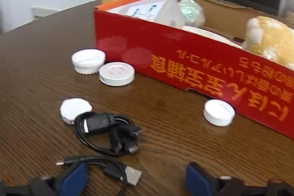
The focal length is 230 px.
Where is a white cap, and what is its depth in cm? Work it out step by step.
Pixel: (76, 110)
Edge pixels: (61, 117), (85, 99)
Size in pixels = √((85 − 61)² + (117 − 99)²) = 30 px
Real size ≈ 2.8 cm
Depth = focal length × real size ÷ size in pixels = 230 × 2.8 ÷ 30 = 21.5 cm
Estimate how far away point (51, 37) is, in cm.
37.1
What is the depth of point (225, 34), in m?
0.39
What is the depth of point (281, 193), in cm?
7.6
